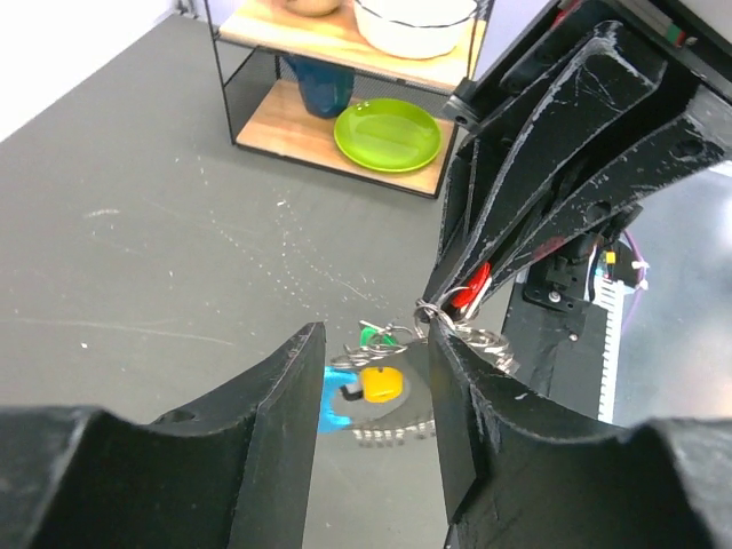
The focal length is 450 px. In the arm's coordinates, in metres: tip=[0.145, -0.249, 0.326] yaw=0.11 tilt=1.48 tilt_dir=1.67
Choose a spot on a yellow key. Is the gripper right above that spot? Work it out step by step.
Yellow key: pixel (382, 383)
Where the gripper would land: (356, 493)
Gap right in the image: about 0.007 m
Gap up in the image: about 0.007 m
Image right, in the arm's axes = (cos(yaw), sin(yaw)) = (cos(0.11), sin(0.11)) = (0.994, 0.110)
Image up, in the arm's axes = (-sin(yaw), cos(yaw)) = (-0.110, 0.994)
Move = gap right * image right + gap up * image up = 0.007 * (0.994, 0.110) + 0.007 * (-0.110, 0.994) = (0.006, 0.008) m
New position = tip + move = (0.145, -0.249) + (0.006, 0.008) = (0.151, -0.241) m
Distance to move = sqrt(0.006^2 + 0.008^2) = 0.010 m
Lined up (within 0.02 m)? 0.010 < 0.02, so yes
